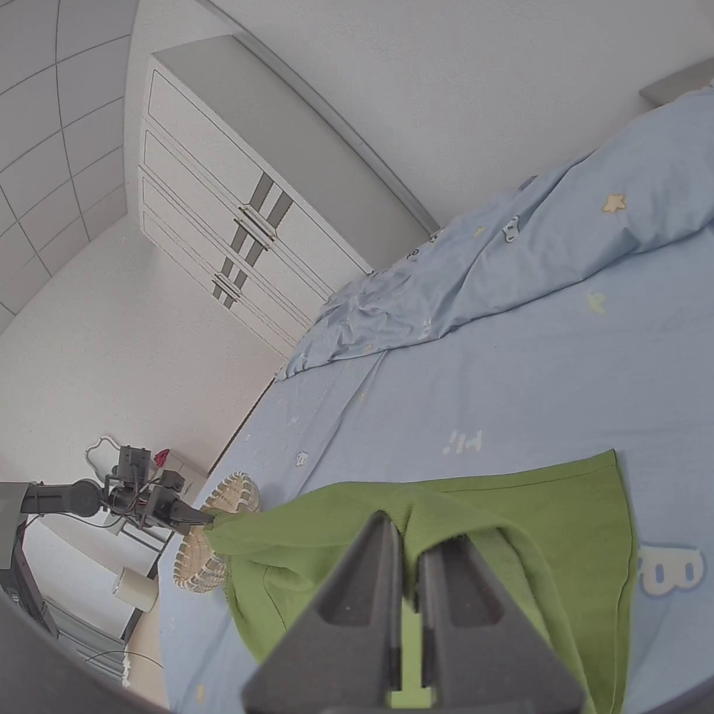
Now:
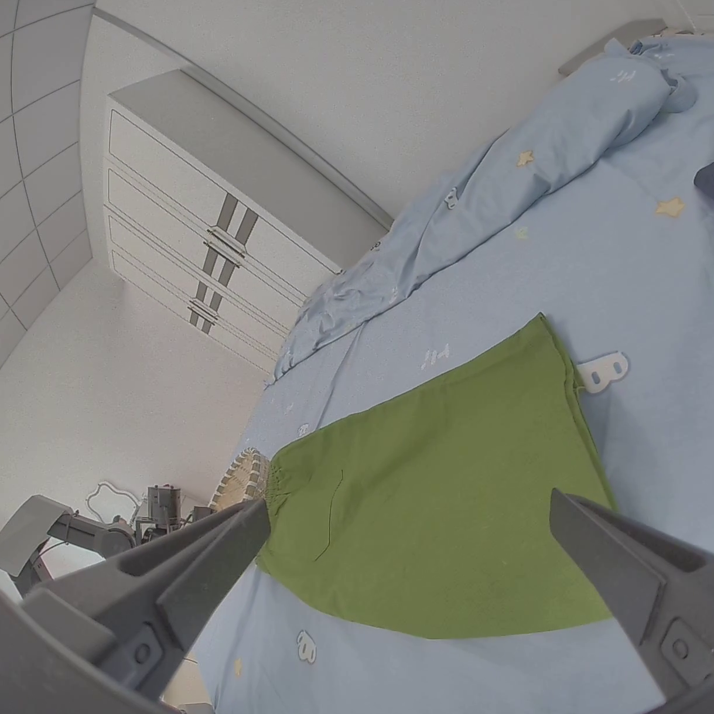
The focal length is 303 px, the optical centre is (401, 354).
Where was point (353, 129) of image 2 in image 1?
[407, 122]
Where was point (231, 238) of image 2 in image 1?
[262, 219]
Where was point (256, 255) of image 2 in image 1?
[286, 240]
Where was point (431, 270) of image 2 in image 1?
[474, 313]
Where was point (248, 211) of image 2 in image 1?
[283, 194]
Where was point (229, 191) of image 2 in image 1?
[265, 171]
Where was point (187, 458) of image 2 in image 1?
[192, 427]
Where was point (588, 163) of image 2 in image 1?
[692, 229]
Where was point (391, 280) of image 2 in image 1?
[425, 311]
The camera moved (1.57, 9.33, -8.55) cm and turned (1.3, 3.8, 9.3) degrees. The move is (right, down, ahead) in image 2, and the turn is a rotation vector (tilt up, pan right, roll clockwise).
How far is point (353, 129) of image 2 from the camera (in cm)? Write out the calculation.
In image 1: (407, 122)
Lens distortion: too large to triangulate
Depth by eye ≈ 130.0 cm
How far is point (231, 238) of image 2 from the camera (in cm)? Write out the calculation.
In image 1: (262, 219)
Lens distortion: too large to triangulate
Depth by eye ≈ 138.2 cm
